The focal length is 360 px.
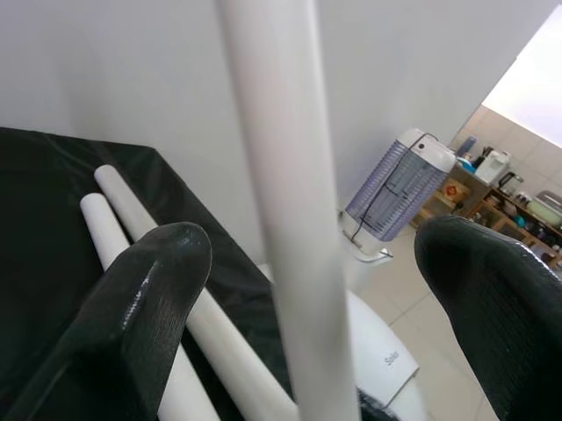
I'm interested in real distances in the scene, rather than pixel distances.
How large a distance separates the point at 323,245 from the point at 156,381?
0.177 ft

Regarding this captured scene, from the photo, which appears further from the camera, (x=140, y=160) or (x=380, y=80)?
(x=380, y=80)

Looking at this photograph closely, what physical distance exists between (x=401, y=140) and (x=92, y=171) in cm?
84.5

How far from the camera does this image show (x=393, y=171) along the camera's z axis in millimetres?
1052

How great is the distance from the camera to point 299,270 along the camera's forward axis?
0.333 feet

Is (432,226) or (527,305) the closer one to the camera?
(527,305)

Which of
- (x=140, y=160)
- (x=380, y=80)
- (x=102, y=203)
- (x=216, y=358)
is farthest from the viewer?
(x=380, y=80)

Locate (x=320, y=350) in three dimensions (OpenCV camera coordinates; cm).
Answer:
(1.0, 4.0, 10.1)

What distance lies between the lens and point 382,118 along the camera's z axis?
0.924 m

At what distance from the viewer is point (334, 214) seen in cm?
10.6

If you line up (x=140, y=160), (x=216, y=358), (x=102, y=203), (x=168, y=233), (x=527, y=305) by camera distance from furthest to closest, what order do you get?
(x=140, y=160) > (x=102, y=203) > (x=216, y=358) > (x=168, y=233) > (x=527, y=305)

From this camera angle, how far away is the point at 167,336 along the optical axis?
7.3 cm

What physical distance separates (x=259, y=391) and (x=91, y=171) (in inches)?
13.42

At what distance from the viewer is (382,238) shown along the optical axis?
1.088 meters

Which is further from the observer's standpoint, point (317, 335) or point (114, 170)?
point (114, 170)

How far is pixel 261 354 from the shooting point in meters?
0.340

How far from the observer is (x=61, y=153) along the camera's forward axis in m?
0.441

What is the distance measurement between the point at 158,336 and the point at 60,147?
47.1 centimetres

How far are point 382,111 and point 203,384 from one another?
2.587 feet

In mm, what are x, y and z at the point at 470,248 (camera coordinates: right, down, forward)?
(41, 9, 78)

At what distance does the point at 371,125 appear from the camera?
3.008 ft

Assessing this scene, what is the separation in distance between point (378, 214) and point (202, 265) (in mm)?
1032

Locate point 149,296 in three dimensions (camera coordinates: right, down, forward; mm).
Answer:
(-25, 16, 65)
